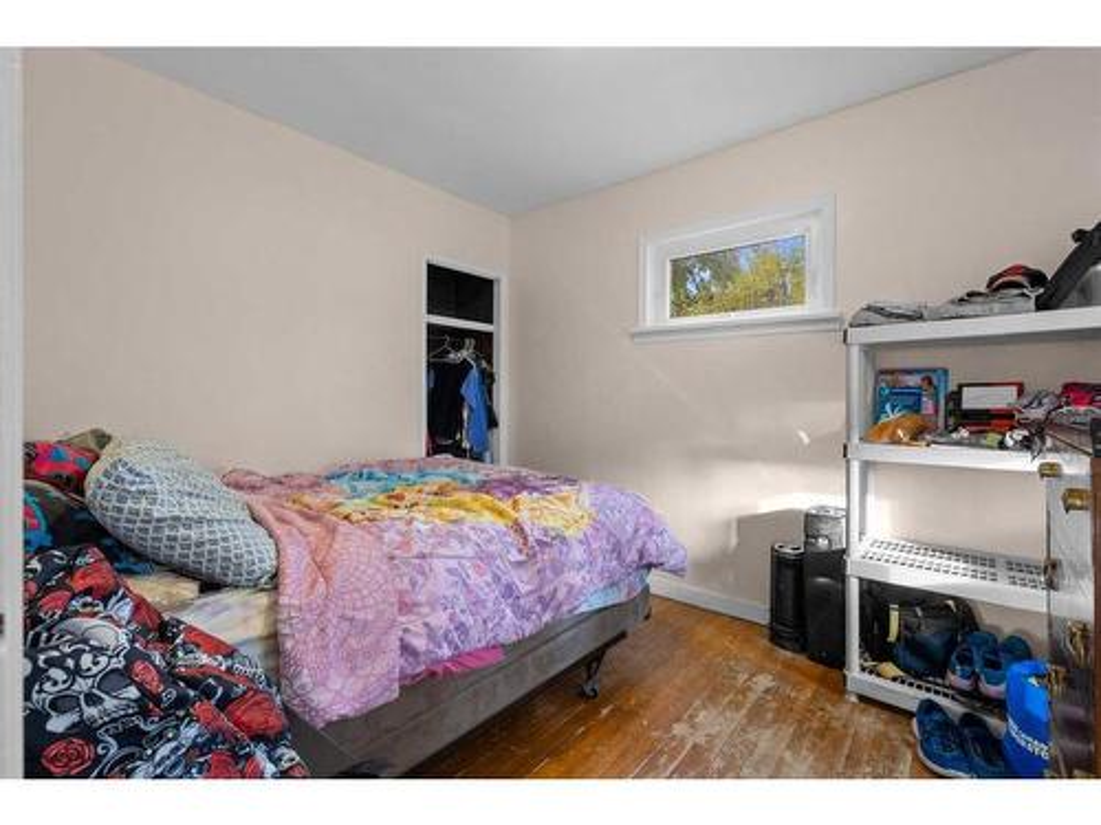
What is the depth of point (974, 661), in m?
1.660
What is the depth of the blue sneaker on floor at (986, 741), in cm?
143.4
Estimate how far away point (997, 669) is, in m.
1.640
